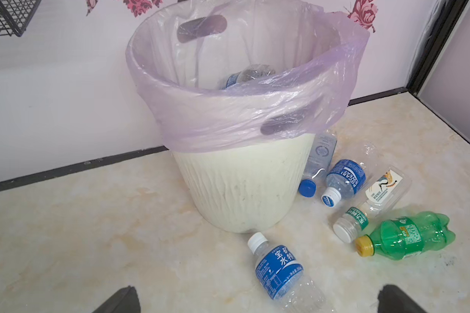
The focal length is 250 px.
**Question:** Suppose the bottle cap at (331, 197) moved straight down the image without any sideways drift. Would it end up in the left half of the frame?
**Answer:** No

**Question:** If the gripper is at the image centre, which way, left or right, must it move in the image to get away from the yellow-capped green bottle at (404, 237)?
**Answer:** Left

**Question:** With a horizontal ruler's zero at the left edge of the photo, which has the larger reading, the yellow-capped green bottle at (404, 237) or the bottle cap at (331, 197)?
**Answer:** The yellow-capped green bottle

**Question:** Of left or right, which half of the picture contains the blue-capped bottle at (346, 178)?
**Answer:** Right

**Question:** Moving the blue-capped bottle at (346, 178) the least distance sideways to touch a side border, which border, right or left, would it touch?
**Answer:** Right

